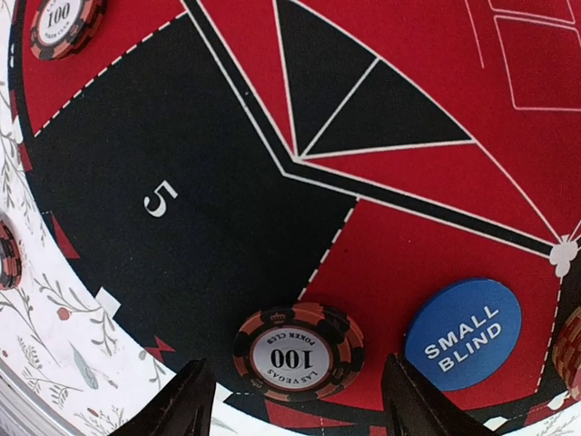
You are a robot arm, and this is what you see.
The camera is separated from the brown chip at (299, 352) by 4 in.
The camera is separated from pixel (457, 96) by 3 in.
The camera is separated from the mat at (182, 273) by 4 in.
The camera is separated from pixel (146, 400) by 5 in.
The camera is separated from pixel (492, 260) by 4 in.
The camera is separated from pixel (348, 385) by 4 in.
